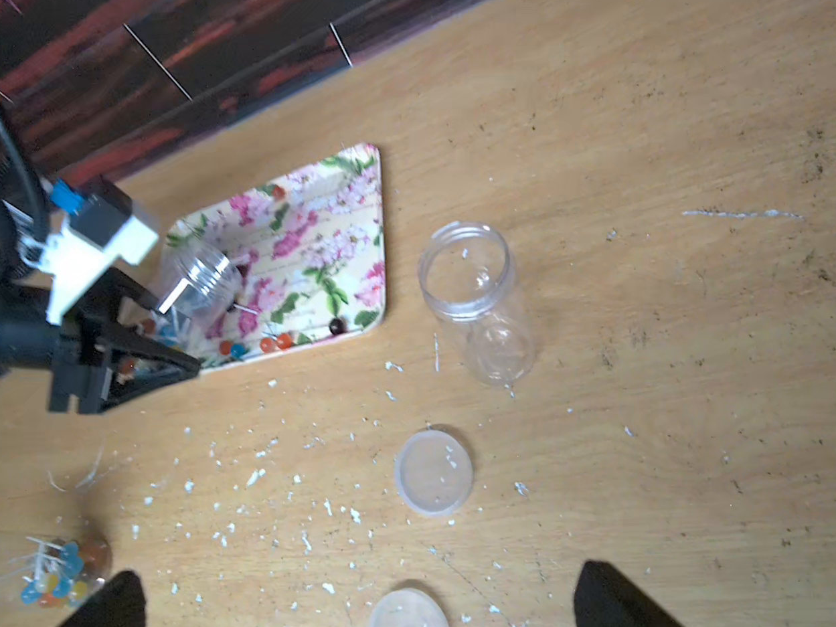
If the jar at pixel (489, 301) is the target, is a rightward correction in the camera view the wrong move?

No.

I want to add a text label beside the jar on its side away from the gripper. Should it go to the left or right of the jar?

Right.

